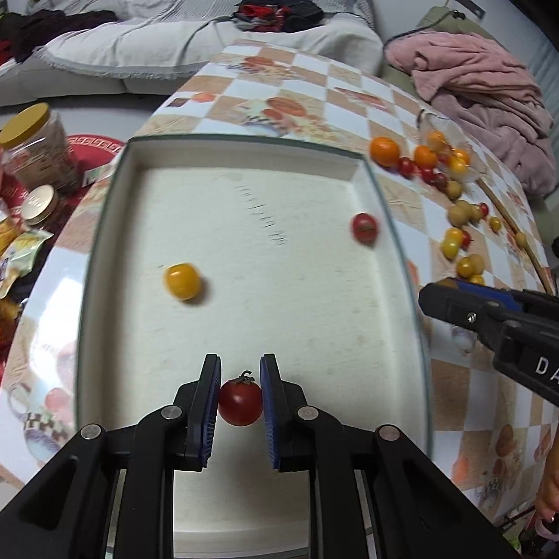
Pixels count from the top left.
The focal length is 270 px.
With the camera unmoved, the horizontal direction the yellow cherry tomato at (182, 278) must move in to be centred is right.
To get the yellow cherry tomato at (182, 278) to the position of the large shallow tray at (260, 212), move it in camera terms 0.050 m to the right, 0.054 m up and 0.047 m forward.
